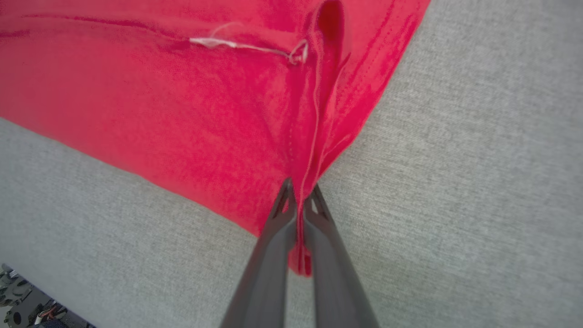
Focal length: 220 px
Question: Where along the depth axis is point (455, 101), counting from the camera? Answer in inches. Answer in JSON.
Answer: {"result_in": 4.1}

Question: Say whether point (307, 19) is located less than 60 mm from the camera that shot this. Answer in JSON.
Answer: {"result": false}

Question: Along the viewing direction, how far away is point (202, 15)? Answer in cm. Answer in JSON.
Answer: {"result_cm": 12.0}

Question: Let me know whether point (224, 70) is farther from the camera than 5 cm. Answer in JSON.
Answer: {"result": true}

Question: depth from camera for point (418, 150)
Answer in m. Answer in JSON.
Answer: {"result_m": 0.105}

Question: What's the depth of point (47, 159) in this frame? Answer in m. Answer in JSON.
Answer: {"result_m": 0.148}

